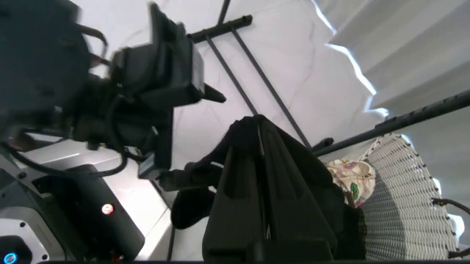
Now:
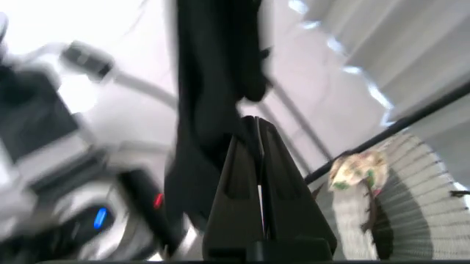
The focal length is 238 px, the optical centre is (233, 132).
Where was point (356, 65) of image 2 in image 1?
[343, 43]
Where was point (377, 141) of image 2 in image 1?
[362, 140]
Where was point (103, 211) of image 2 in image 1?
[12, 254]
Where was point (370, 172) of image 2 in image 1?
[355, 186]
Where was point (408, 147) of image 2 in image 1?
[394, 147]
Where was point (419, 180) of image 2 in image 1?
[401, 181]
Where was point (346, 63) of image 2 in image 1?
[333, 40]
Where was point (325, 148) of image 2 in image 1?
[303, 134]
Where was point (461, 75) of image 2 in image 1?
[453, 65]
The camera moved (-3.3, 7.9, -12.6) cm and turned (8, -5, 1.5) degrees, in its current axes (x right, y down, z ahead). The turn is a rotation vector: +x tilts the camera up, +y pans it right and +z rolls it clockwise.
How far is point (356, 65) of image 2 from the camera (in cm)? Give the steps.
Match in image 1: (343, 43)
Lens distortion: small
With the camera's turn undone = (343, 43) rotated by (-8, 5, -1.5) degrees = (362, 73)
Disparity in y = 73 - 65 = 8 px, too small to triangulate
Estimated depth ≈ 142.2 cm
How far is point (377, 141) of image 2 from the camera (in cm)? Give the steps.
Match in image 1: (362, 140)
Lens distortion: small
With the camera's turn undone = (362, 140) rotated by (-8, 5, -1.5) degrees = (393, 171)
Disparity in y = 171 - 141 = 30 px
Pixels from centre = 171 - 132 = 39 px
Depth = (focal length * move down - pixels from centre * move ahead) / disparity = (238 * 7.9 - 39 * (-12.6)) / 30 = (1880.2 - (-491.4)) / 30 = 2371.6 / 30 = 79.1 cm
